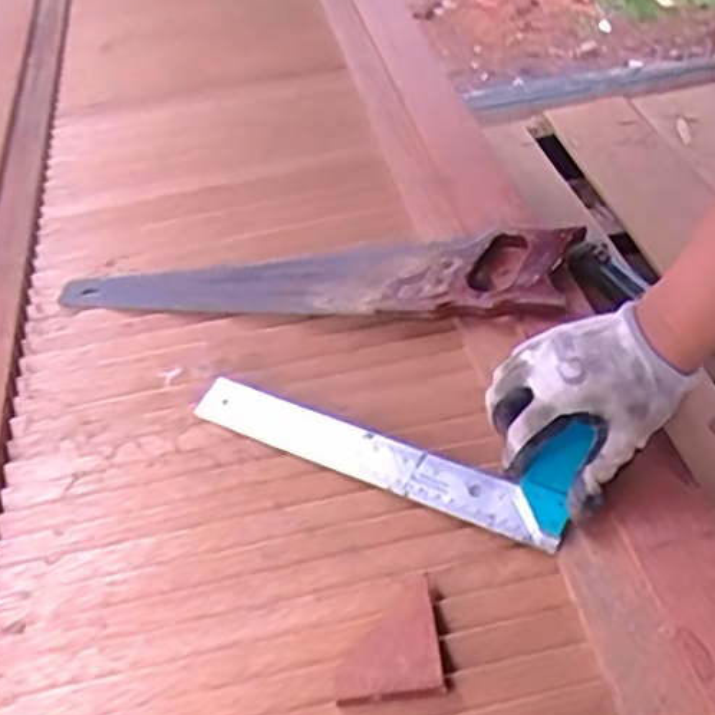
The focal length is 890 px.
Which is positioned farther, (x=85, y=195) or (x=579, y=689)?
(x=85, y=195)

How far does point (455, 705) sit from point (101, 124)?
2.643 feet

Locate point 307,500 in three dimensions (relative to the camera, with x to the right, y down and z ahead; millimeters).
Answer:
(-36, 103, 641)

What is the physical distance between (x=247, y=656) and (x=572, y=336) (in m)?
0.290

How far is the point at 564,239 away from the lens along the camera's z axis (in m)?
0.769

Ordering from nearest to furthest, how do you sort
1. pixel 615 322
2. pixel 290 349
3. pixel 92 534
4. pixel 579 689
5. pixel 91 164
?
pixel 579 689 → pixel 615 322 → pixel 92 534 → pixel 290 349 → pixel 91 164

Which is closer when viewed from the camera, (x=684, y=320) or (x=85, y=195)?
(x=684, y=320)

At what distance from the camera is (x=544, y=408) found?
56.4 cm

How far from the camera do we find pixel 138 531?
0.630 meters

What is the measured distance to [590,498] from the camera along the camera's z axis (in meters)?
0.565

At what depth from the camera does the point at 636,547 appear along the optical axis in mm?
554

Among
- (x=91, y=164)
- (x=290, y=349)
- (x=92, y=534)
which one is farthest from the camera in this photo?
(x=91, y=164)

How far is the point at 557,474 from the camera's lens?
23.67 inches

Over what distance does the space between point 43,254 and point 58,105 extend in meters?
0.328

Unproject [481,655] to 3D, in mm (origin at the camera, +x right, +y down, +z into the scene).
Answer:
(76, 182, 537)

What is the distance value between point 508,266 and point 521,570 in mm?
299

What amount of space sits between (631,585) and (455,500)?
0.420 feet

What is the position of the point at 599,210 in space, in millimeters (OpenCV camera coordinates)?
(482, -293, 1778)

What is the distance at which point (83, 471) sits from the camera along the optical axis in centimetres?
67.8

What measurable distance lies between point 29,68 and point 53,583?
84.4 centimetres

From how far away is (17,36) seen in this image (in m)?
1.328

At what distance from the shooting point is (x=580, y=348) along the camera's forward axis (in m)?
0.570

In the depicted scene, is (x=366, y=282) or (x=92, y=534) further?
(x=366, y=282)
